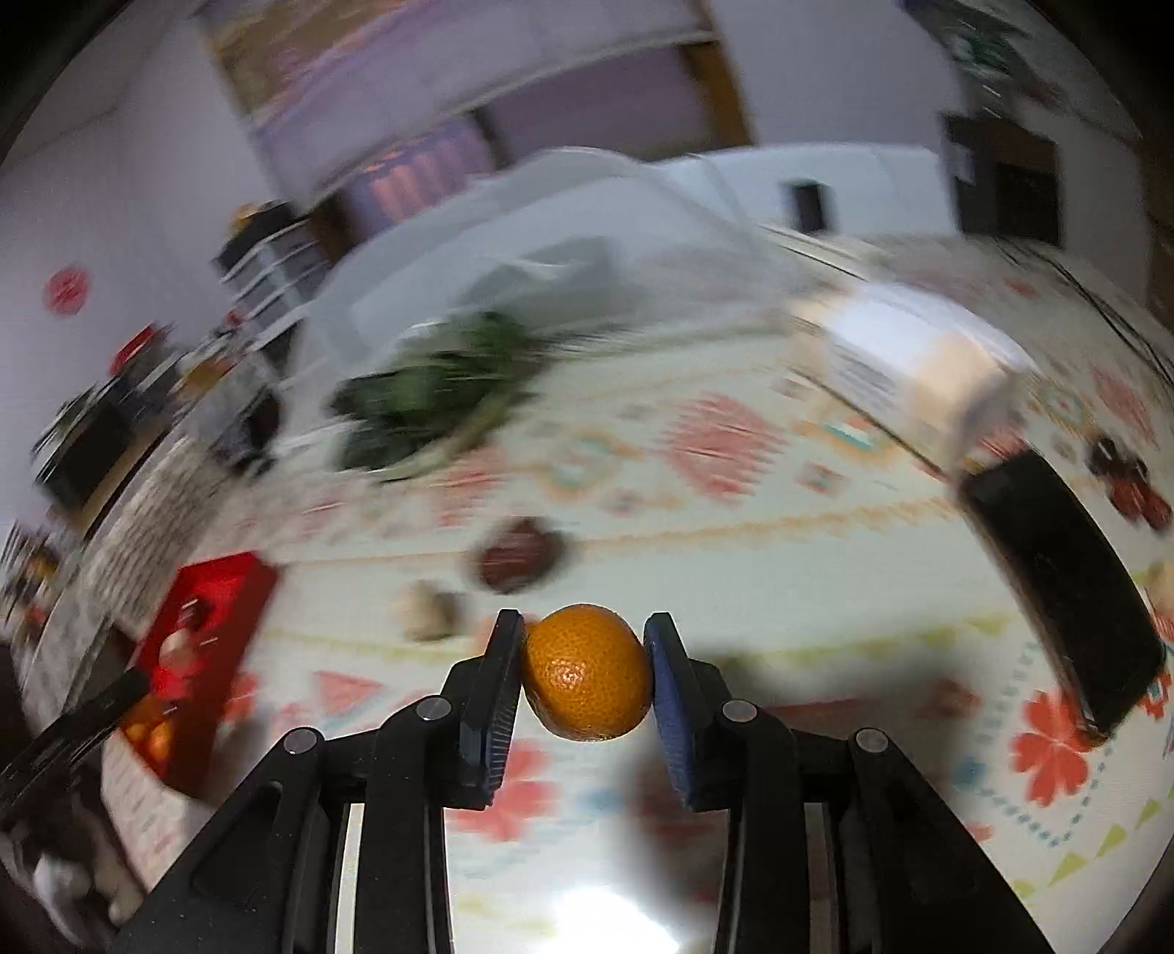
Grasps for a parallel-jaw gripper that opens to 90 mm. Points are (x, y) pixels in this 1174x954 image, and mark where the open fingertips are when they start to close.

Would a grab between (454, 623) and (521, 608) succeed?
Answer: No

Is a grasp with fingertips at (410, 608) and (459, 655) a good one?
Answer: Yes

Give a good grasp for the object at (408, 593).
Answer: [[425, 674], [444, 577]]

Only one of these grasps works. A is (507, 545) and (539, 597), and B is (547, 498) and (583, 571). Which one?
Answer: A

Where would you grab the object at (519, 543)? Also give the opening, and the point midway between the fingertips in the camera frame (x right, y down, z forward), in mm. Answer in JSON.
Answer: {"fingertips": [[465, 617], [569, 519]], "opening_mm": 81, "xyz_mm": [-34, 34, 246]}

